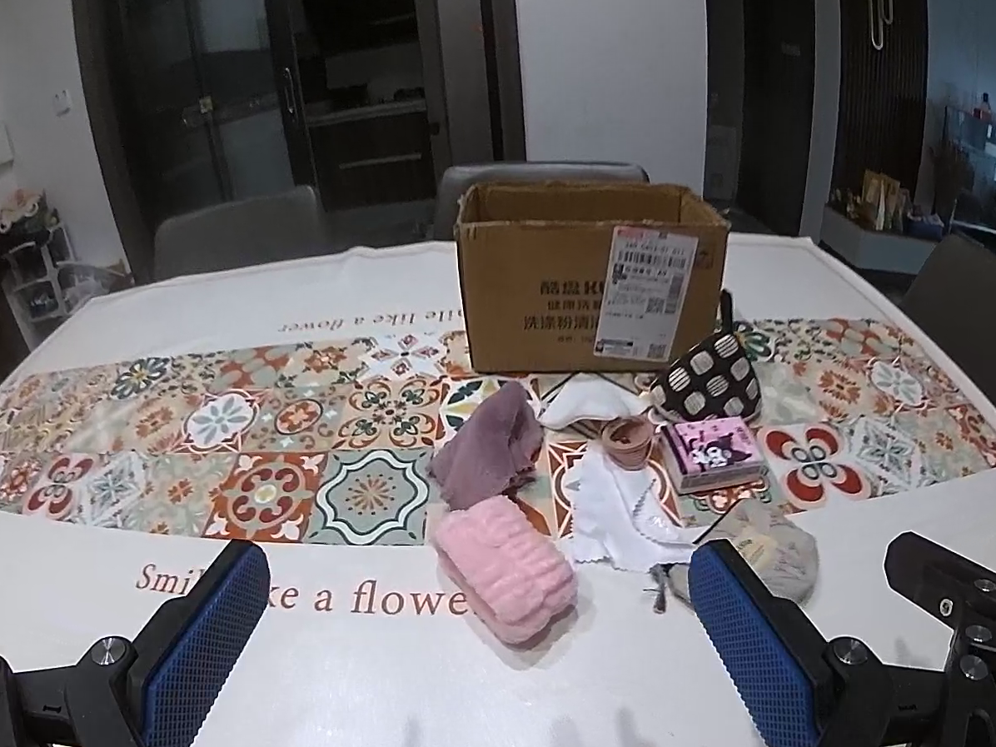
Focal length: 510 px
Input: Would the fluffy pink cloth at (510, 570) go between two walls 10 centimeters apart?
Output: yes
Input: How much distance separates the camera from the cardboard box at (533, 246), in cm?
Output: 40.6 centimeters
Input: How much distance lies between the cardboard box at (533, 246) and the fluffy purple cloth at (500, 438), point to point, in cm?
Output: 16.0 centimeters
